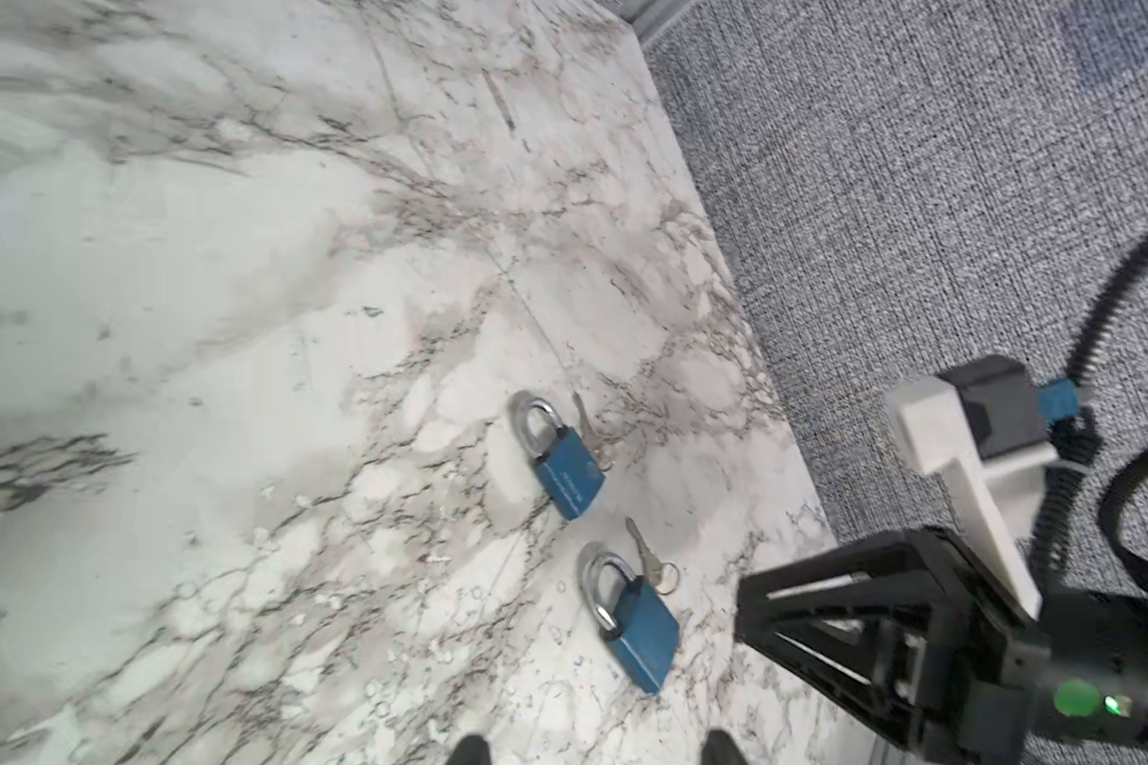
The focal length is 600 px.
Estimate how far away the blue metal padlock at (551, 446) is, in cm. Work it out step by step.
Real size ~ 6.8 cm
Edge pixels: (518, 393), (589, 505)
Size in pixels = sqrt((589 - 518)**2 + (505 - 393)**2) = 133 px
Depth = focal length * real size / size in pixels = 600 * 6.8 / 133 = 30.7 cm
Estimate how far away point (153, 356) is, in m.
0.198
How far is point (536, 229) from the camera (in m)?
0.390
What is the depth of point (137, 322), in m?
0.198
